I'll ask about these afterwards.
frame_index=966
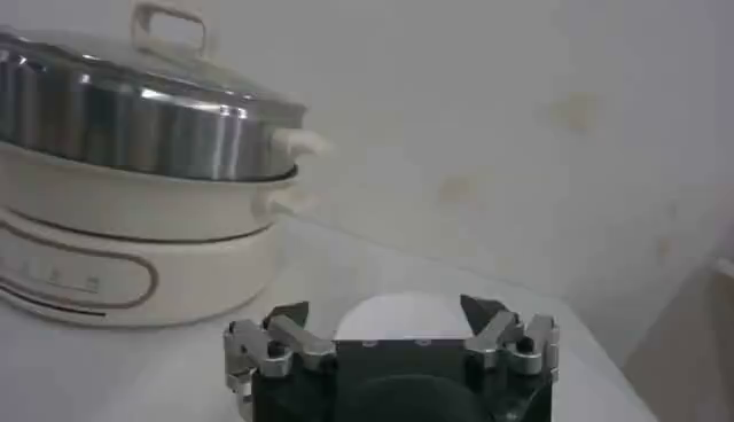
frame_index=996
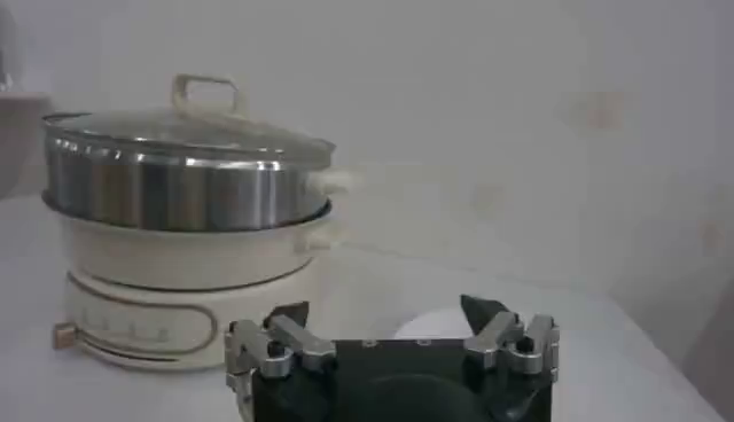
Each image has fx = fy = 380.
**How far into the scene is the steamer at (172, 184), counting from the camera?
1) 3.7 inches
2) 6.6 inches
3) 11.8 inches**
3

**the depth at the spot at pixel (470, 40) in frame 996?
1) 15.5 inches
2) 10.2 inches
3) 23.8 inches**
3

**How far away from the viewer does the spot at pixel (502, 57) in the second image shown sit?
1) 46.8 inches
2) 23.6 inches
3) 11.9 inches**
2

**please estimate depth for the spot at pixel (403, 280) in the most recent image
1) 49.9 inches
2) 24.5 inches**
2

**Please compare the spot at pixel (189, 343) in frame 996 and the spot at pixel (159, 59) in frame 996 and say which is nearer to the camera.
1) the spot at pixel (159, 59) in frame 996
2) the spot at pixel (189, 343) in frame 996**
2

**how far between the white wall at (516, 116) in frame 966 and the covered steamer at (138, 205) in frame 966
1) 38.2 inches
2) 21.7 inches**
2

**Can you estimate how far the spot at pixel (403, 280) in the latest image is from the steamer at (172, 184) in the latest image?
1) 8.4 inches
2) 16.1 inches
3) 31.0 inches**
2

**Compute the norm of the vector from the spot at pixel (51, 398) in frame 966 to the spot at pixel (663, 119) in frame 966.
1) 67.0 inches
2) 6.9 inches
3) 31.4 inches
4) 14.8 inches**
3

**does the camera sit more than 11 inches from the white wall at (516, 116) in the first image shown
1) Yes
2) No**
1

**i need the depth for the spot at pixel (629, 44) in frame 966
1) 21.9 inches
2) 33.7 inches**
1

